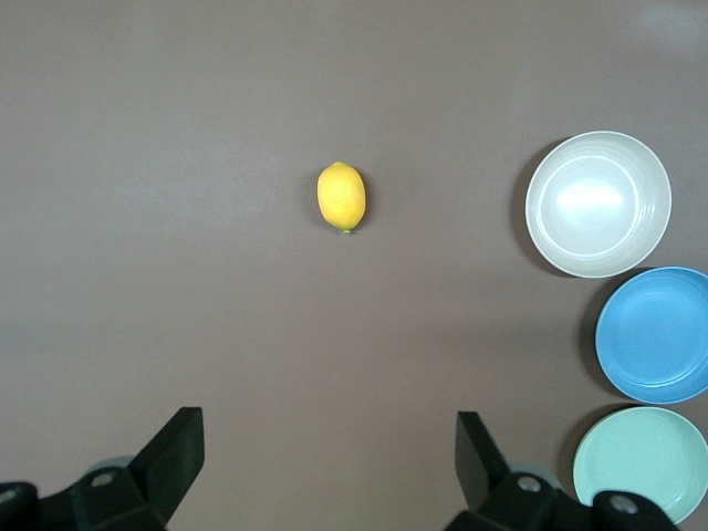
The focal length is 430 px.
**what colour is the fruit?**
yellow

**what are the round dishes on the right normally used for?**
serving food

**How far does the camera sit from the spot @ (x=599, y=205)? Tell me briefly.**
It's 0.591 m away.

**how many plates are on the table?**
there are three plates.

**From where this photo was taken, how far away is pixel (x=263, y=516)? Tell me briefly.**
It's 0.652 m away.

